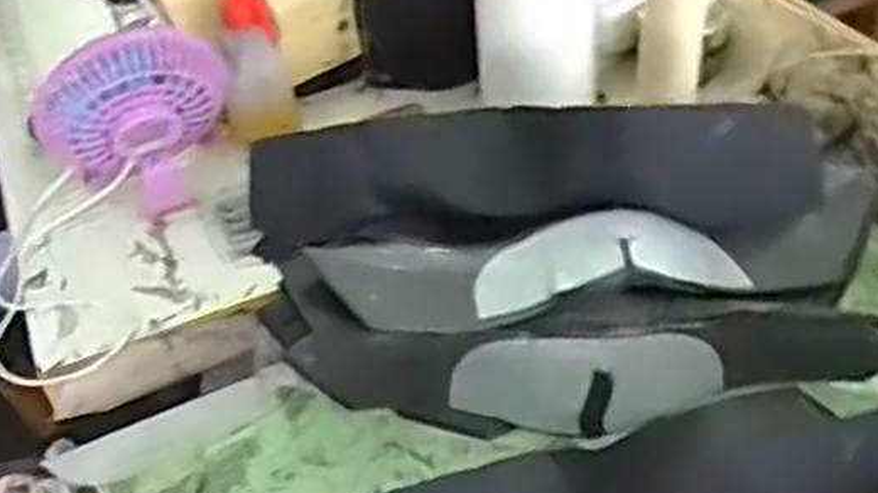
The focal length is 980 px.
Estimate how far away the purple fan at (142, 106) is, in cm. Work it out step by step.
Opposite edges: (56, 63), (208, 139)
Physical span ~ 11.4 cm
Span in pixels = sqrt((208 - 56)**2 + (139 - 63)**2) = 170 px
Depth = focal length * physical span / span in pixels = 980 * 11.4 / 170 = 65.7 cm
